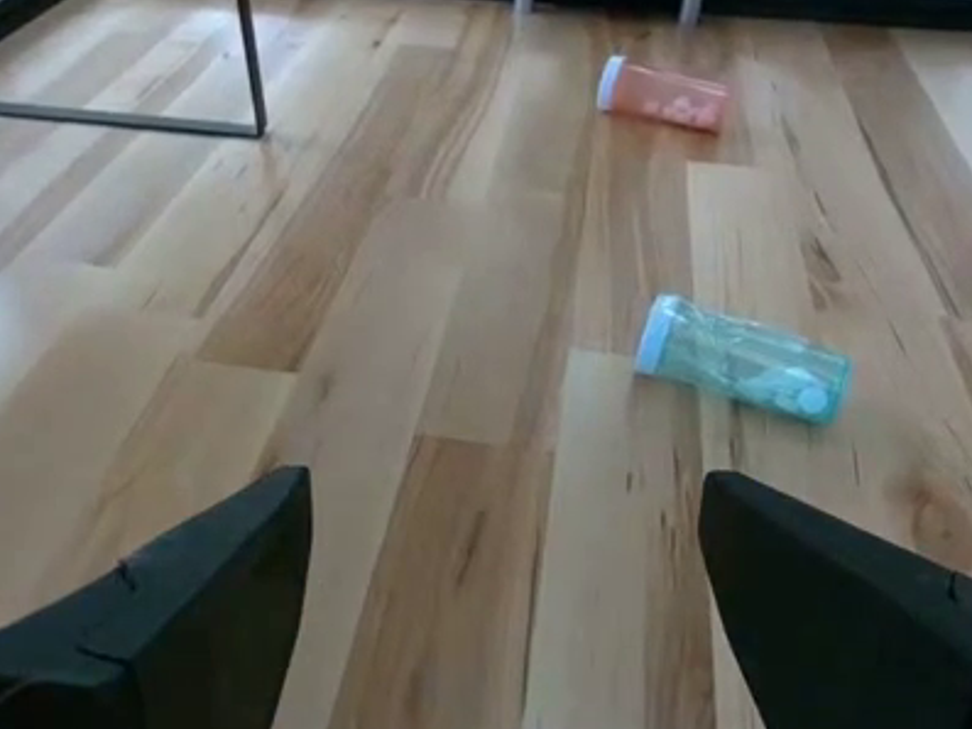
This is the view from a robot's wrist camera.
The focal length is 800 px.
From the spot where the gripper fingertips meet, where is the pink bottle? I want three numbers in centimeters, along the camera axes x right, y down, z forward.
[9.6, -15.4, 27.9]
